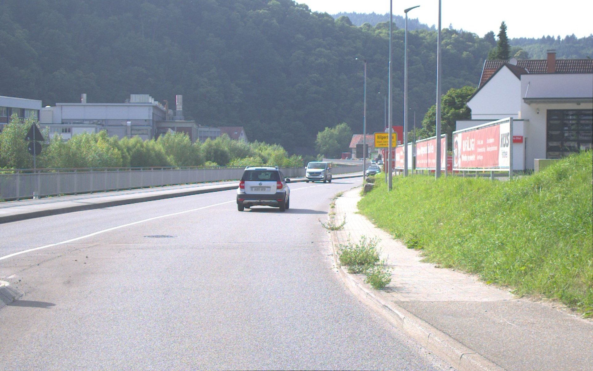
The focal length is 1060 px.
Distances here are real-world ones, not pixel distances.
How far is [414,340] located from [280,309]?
2.57 metres

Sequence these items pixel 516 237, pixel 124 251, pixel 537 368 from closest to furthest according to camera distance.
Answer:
pixel 537 368, pixel 516 237, pixel 124 251

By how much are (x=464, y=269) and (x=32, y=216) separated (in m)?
20.2

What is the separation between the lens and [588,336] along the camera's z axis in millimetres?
8834

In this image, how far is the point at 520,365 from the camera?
7.62m

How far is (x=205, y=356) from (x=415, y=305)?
290 centimetres

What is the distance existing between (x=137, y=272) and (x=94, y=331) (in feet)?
19.5

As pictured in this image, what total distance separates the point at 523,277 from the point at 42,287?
6472 mm

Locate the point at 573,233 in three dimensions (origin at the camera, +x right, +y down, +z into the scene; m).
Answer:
(3.41, 0.63, 12.97)

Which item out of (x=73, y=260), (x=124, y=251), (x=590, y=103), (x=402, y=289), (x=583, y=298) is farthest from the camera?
(x=590, y=103)

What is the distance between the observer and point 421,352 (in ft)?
28.7

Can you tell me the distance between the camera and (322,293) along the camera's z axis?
13.3 metres

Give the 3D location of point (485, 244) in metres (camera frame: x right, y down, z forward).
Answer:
(2.79, 0.91, 15.51)

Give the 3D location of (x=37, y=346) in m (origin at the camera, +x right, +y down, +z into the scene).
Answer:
(-2.31, 1.47, 9.51)

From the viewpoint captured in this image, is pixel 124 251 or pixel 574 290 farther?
pixel 124 251

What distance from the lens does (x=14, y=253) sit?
2003 centimetres

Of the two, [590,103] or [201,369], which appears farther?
[590,103]

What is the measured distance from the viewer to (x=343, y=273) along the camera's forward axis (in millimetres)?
15753

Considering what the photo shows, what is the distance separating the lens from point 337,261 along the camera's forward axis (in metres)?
18.0

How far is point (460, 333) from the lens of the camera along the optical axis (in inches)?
355

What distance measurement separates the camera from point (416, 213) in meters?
24.9

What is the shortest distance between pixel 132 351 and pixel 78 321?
2.00 metres
